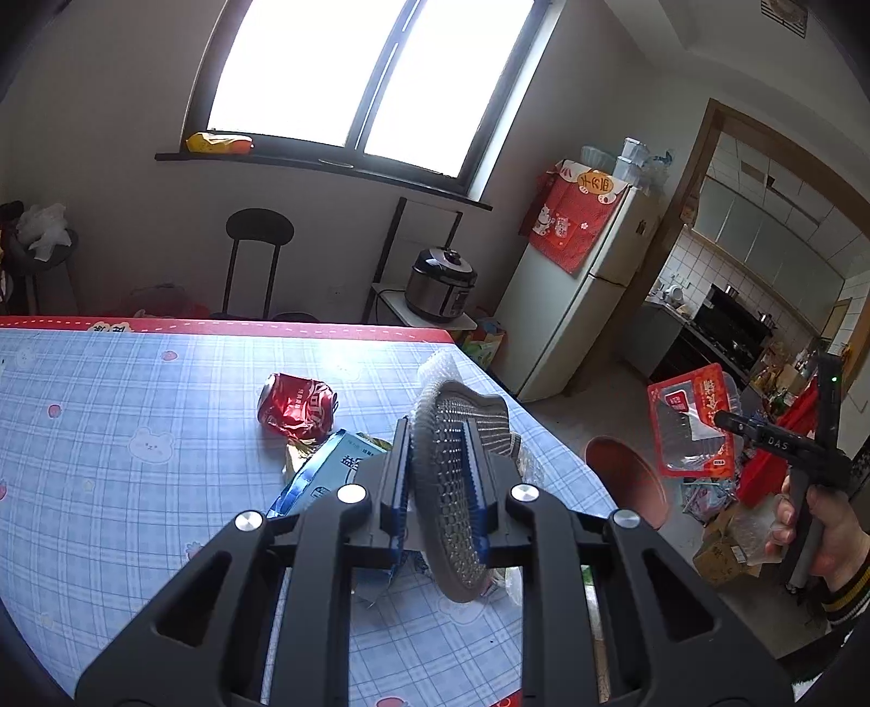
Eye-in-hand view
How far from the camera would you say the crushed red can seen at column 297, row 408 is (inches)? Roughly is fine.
I'd say 16 inches.

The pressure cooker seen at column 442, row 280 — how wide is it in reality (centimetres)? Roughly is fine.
25 centimetres or so.

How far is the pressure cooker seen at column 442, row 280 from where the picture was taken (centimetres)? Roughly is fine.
132 centimetres or so.

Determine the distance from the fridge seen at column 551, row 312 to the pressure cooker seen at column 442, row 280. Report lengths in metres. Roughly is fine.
0.70 metres or so.

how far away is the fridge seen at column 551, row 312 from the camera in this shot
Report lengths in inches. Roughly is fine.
67 inches.

